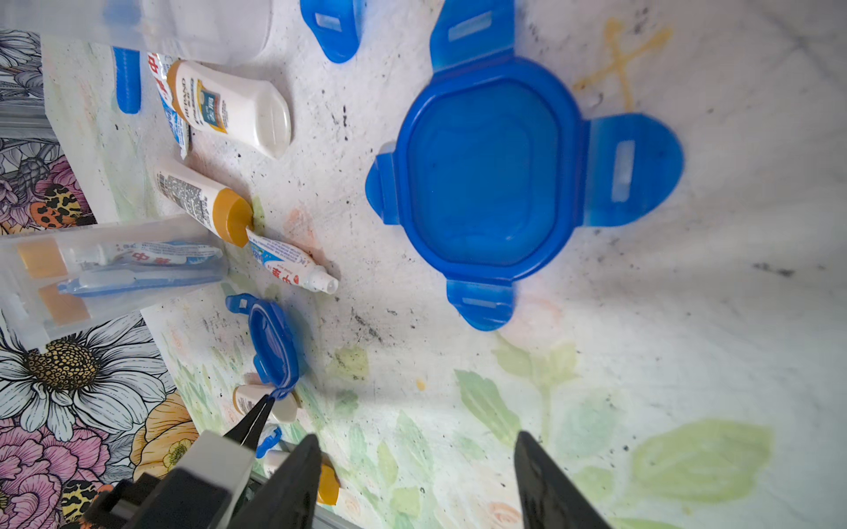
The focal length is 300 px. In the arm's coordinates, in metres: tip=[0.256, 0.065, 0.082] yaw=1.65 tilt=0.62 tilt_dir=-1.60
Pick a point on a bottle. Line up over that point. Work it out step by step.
Bottle: pixel (236, 107)
Going straight down, the gripper lands at: (502, 333)
Gap right in the picture ≈ -0.164 m
Gap up in the picture ≈ 0.101 m
Picture right, in the arm's axes = (cos(yaw), sin(yaw)) = (cos(1.65), sin(1.65)) = (-0.079, 0.997)
Picture up, in the arm's axes = (-sin(yaw), cos(yaw)) = (-0.997, -0.079)
Move = gap right · picture right + gap up · picture up = -0.164 · (-0.079, 0.997) + 0.101 · (-0.997, -0.079) = (-0.088, -0.171) m
Target = tip + move = (0.256, 0.065) + (-0.088, -0.171) = (0.168, -0.106) m
Length of the move = √((-0.088)² + (-0.171)²) = 0.192 m
Lined up before moving (within 0.02 m)? 0.192 ≥ 0.02, so no
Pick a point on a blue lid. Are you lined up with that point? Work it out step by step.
Blue lid: pixel (501, 171)
Going straight down, the gripper lands at: (502, 333)
Gap right in the picture ≈ -0.007 m
Gap up in the picture ≈ 0.073 m
Picture right, in the arm's axes = (cos(yaw), sin(yaw)) = (cos(1.65), sin(1.65)) = (-0.079, 0.997)
Picture up, in the arm's axes = (-sin(yaw), cos(yaw)) = (-0.997, -0.079)
Move = gap right · picture right + gap up · picture up = -0.007 · (-0.079, 0.997) + 0.073 · (-0.997, -0.079) = (-0.072, -0.013) m
Target = tip + move = (0.256, 0.065) + (-0.072, -0.013) = (0.184, 0.052) m
Length of the move = √((-0.072)² + (-0.013)²) = 0.073 m
Lined up (within 0.02 m)? 0.073 ≥ 0.02, so no
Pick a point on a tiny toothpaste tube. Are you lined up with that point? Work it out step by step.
Tiny toothpaste tube: pixel (286, 261)
Going straight down, the gripper lands at: (502, 333)
Gap right in the picture ≈ -0.161 m
Gap up in the picture ≈ 0.007 m
Picture right, in the arm's axes = (cos(yaw), sin(yaw)) = (cos(1.65), sin(1.65)) = (-0.079, 0.997)
Picture up, in the arm's axes = (-sin(yaw), cos(yaw)) = (-0.997, -0.079)
Move = gap right · picture right + gap up · picture up = -0.161 · (-0.079, 0.997) + 0.007 · (-0.997, -0.079) = (0.006, -0.161) m
Target = tip + move = (0.256, 0.065) + (0.006, -0.161) = (0.262, -0.096) m
Length of the move = √(0.006² + (-0.161)²) = 0.161 m
Lined up (within 0.02 m)? 0.161 ≥ 0.02, so no
